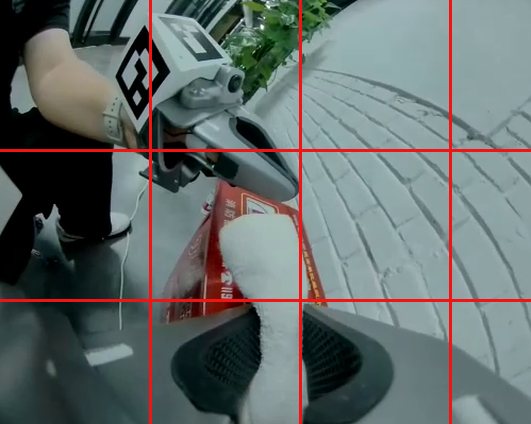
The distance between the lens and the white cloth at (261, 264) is 4 inches.
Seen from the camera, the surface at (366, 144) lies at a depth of 14 inches.
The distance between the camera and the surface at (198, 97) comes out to 4 inches.
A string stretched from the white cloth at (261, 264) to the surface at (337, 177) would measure 15 inches.
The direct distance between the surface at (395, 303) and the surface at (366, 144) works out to 14 inches.
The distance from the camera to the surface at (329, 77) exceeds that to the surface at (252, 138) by 19 inches.
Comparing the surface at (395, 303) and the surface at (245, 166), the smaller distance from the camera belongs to the surface at (245, 166).
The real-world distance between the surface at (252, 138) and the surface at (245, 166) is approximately 2 inches.
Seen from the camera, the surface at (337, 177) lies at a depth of 15 inches.
